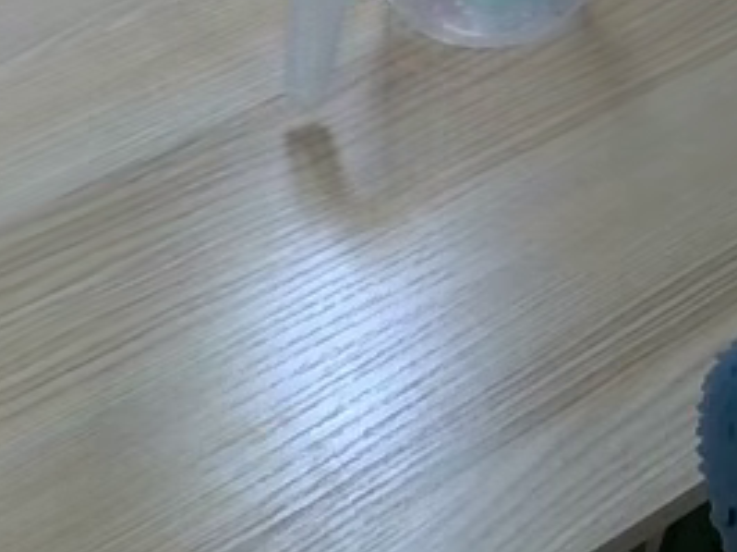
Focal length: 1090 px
**Does the spot at (x=425, y=178) appear deeper in the image than the spot at (x=198, y=453)?**
yes

**Give the range difference of the spot at (x=211, y=95) relative to the spot at (x=103, y=509). Use a full sentence.**
The depth offset of the spot at (x=211, y=95) relative to the spot at (x=103, y=509) is 117 millimeters.

**Depth to the spot at (x=267, y=481), please. Use a full sentence.**
The distance between the lens and the spot at (x=267, y=481) is 297 millimeters.

**Kindly provide the distance between the spot at (x=724, y=248) and the spot at (x=211, y=95). Use a full sentence.**
Measured in 3D, the distance from the spot at (x=724, y=248) to the spot at (x=211, y=95) is 183 millimeters.

**What is the distance between the camera and the spot at (x=20, y=162)? Use a full sentence.**
The spot at (x=20, y=162) appears at a camera distance of 383 millimeters.

**Give me the range from the camera to the spot at (x=724, y=248). Use a full sentence.**
Seen from the camera, the spot at (x=724, y=248) lies at a depth of 356 millimeters.

**Straight-line distance, the spot at (x=267, y=481) to the spot at (x=20, y=162)? Use a full sentence.**
As the crow flies, the spot at (x=267, y=481) to the spot at (x=20, y=162) is 163 millimeters.

**What's the as-the-crow-flies distance from the spot at (x=103, y=509) to the spot at (x=425, y=178)? Use a full sentence.**
The straight-line distance between the spot at (x=103, y=509) and the spot at (x=425, y=178) is 158 millimeters.

